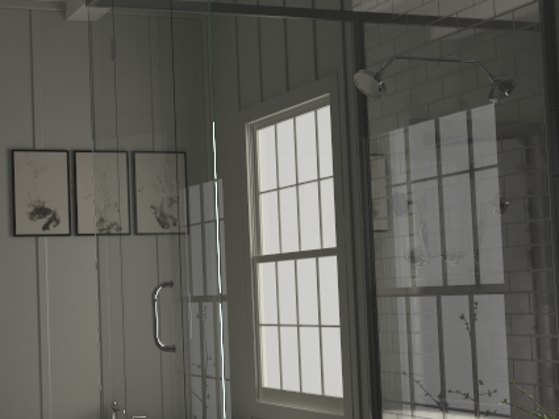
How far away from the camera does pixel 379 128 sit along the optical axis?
143 inches

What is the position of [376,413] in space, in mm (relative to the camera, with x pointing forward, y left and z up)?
(3536, -288, -613)

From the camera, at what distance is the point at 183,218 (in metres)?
3.60

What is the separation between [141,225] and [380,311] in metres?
0.90

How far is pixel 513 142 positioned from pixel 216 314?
3.82 ft

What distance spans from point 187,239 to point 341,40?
0.77m

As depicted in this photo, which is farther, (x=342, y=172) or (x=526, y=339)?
(x=526, y=339)

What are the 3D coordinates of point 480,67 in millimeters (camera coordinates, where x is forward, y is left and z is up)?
(3810, -637, 453)

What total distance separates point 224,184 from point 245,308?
0.36 m

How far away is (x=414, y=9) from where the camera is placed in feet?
12.2

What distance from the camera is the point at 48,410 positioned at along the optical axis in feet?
19.6

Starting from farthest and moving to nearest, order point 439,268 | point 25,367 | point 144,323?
point 25,367 > point 144,323 > point 439,268

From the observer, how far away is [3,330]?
5.91m

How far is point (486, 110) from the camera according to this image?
3803 mm

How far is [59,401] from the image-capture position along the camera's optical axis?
6.01 meters

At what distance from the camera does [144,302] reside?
3935mm

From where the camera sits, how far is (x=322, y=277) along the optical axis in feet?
11.5

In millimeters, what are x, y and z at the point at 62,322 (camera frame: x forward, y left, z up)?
(6052, 1145, -598)

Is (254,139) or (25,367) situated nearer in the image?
(254,139)

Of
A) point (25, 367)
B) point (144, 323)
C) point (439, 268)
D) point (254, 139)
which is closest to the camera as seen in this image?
point (254, 139)

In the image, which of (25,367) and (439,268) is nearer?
(439,268)

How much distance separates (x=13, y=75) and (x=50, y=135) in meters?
0.37

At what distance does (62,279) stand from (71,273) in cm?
6
